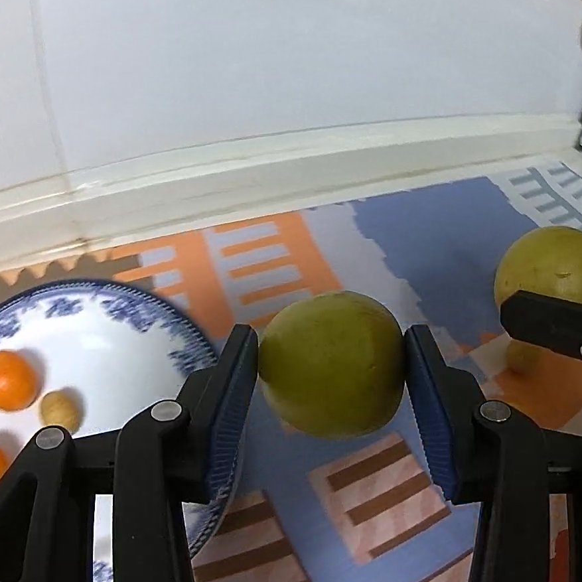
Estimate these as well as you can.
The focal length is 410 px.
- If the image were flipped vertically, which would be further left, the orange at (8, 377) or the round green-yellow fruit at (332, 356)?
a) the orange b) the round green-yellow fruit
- a
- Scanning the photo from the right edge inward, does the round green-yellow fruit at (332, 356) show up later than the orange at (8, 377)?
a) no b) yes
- a
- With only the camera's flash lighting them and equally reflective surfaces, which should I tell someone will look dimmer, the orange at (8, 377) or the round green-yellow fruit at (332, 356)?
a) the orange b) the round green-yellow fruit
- a
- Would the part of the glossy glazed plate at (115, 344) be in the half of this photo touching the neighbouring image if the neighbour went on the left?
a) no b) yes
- b
